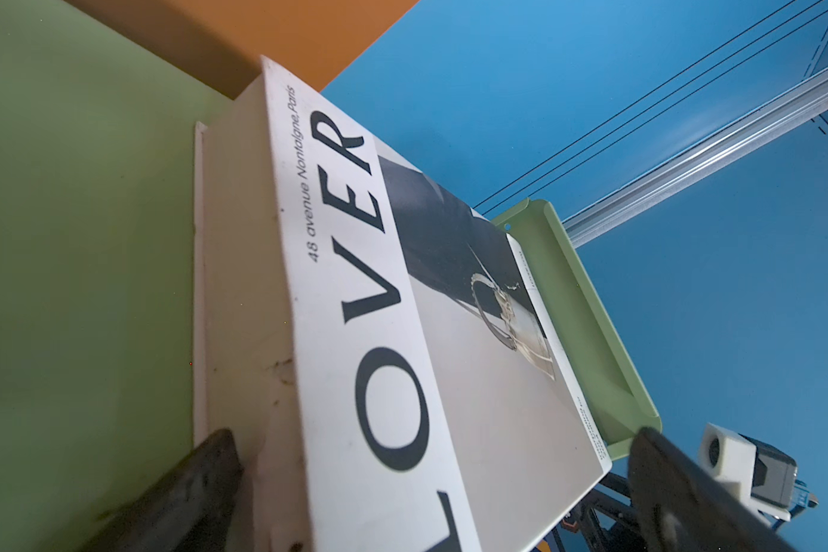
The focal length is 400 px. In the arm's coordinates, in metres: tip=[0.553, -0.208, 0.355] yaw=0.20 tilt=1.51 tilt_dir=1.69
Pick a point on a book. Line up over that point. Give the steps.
Book: pixel (381, 368)
Spot straight below the gripper: (377, 481)
Offset right in the image ~ -0.004 m
Offset up in the image ~ 0.028 m
Image right, in the arm's axes = (cos(yaw), sin(yaw)) = (cos(0.20), sin(0.20)) = (0.980, 0.199)
Image up, in the arm's axes = (-sin(yaw), cos(yaw)) = (-0.199, 0.980)
Move = offset right * image right + offset up * image up = -0.004 * (0.980, 0.199) + 0.028 * (-0.199, 0.980) = (-0.009, 0.027) m
Goal = tip + move = (0.553, -0.208) + (-0.009, 0.027) = (0.544, -0.181) m
Length of the move = sqrt((-0.009)**2 + 0.027**2) = 0.028 m
Already lined up (within 0.02 m)? 0.028 >= 0.02, so no
